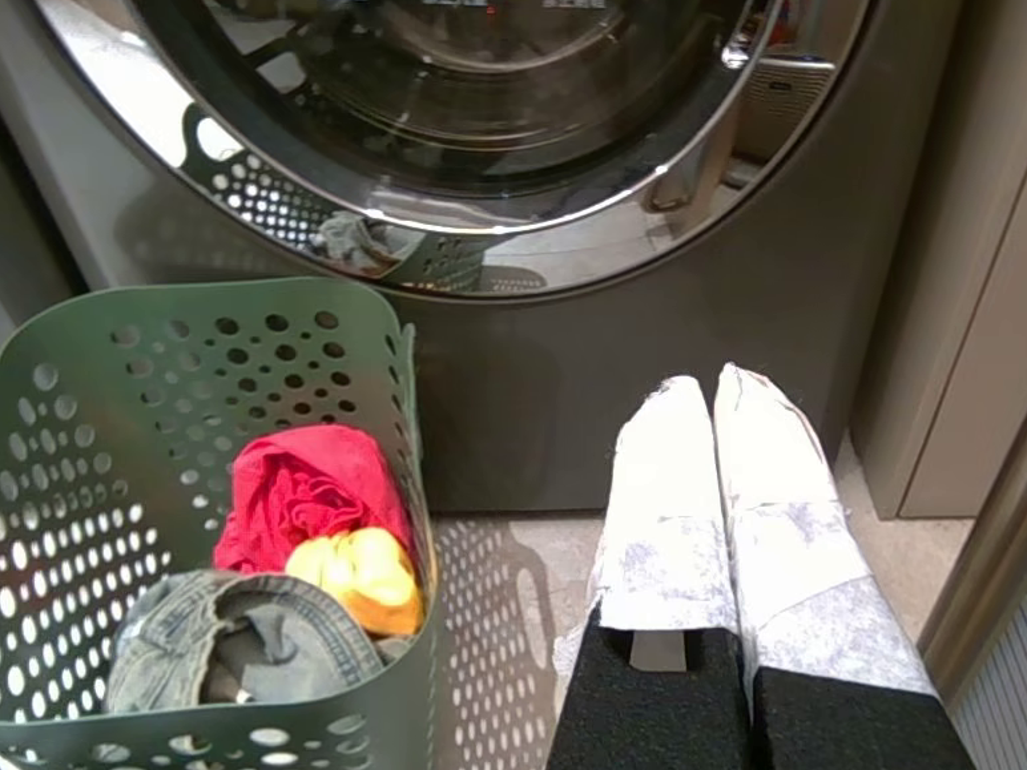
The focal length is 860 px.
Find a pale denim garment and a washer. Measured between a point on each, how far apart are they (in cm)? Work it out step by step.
Pale denim garment: at (230, 636), depth ≈ 59.8 cm
Washer: at (574, 141), depth ≈ 59.9 cm
Difference in the image plane ≈ 42.1 cm
Depth difference = 59.9 - 59.8 = 0.1 cm
Distance = √(difference in the image plane² + depth difference²) = √(42.1² + 0.1²) = 42.1 cm
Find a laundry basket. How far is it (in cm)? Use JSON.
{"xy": [153, 374], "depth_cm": 67.9}
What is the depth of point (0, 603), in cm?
51.6
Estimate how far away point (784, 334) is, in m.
0.733
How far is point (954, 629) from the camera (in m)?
0.465
